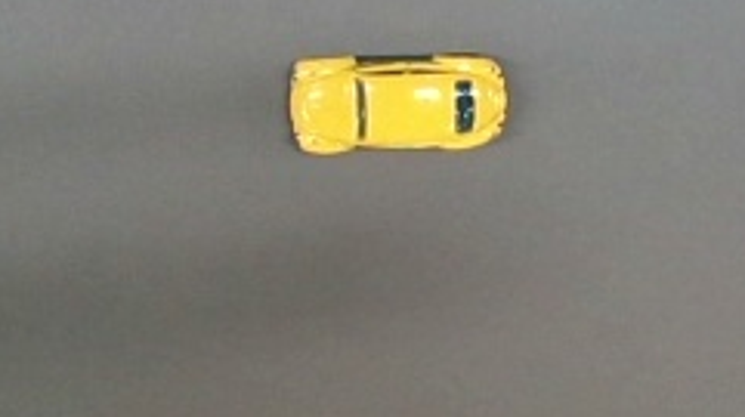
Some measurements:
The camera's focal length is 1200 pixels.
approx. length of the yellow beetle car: 0.101 m.
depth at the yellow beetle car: 0.561 m.
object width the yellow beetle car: 0.042 m.
